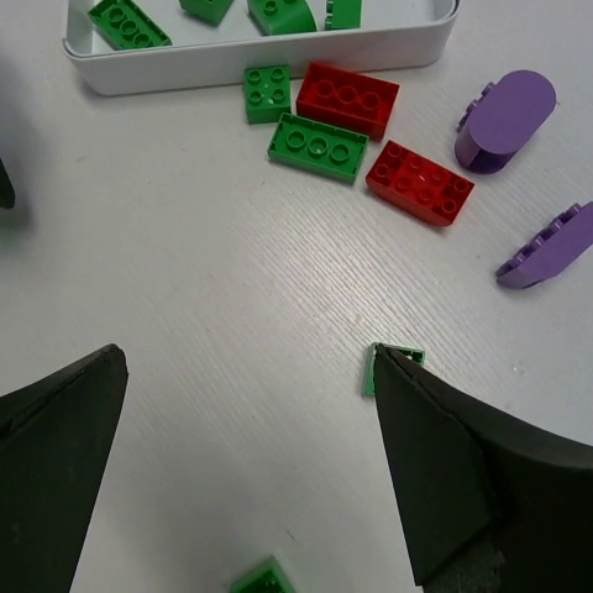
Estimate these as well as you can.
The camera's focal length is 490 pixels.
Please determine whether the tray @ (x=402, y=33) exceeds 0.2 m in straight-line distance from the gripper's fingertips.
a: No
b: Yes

b

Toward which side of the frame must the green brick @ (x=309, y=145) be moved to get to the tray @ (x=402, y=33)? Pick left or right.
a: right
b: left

a

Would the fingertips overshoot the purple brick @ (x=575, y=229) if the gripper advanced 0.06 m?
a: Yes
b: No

b

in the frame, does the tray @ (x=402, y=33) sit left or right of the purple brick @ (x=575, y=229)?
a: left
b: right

a

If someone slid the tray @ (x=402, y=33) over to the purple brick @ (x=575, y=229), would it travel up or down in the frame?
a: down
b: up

a

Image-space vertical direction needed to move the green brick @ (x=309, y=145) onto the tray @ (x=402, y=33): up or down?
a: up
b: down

a

